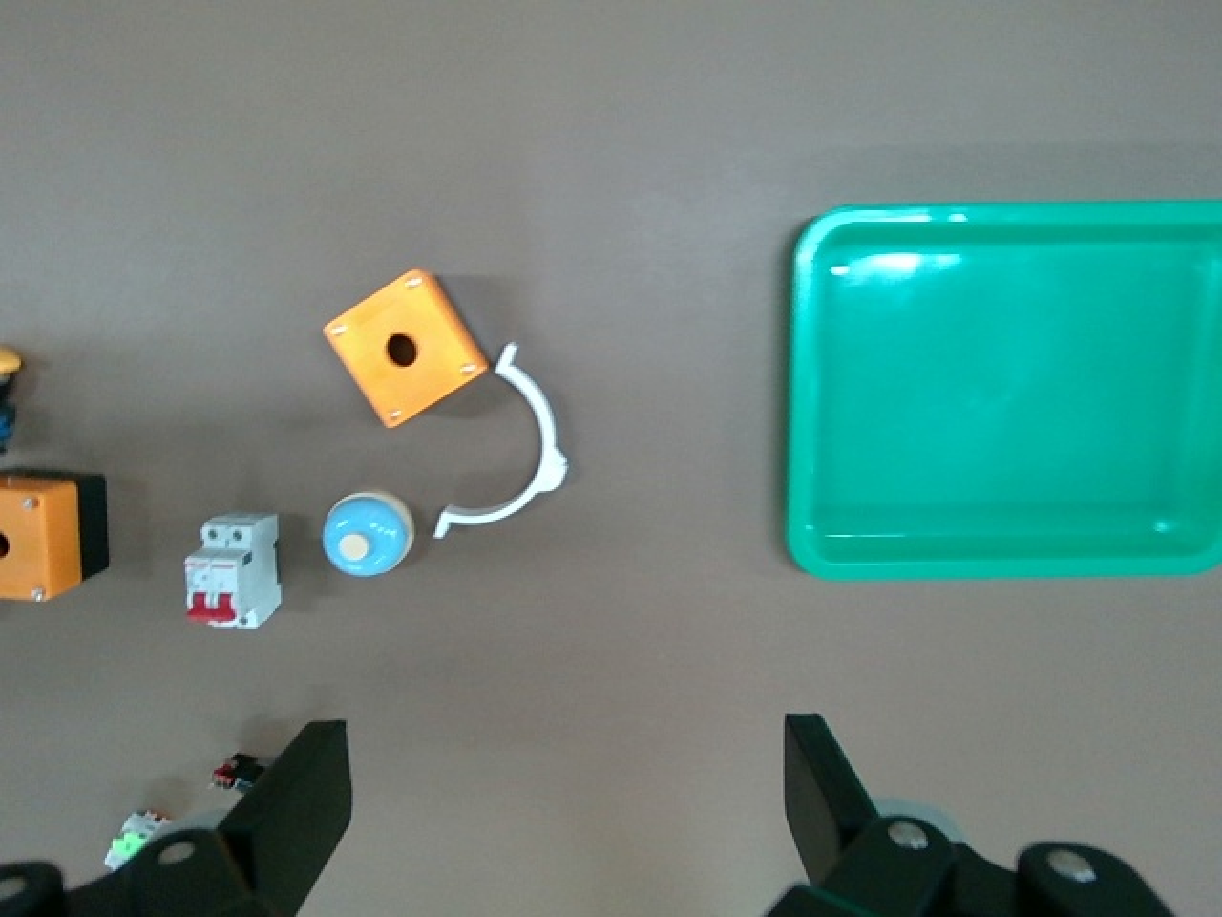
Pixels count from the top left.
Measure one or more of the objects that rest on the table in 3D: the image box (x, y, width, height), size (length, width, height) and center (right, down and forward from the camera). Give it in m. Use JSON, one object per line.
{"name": "white circuit breaker", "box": [185, 512, 98, 117], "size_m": [0.082, 0.041, 0.069], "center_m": [-0.269, 0.081, 0.534]}
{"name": "blue round button", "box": [323, 491, 91, 86], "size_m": [0.057, 0.057, 0.041], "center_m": [-0.175, 0.055, 0.542]}
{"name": "white curved plastic part", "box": [433, 342, 136, 197], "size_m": [0.149, 0.073, 0.016], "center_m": [-0.069, 0.000, 0.543]}

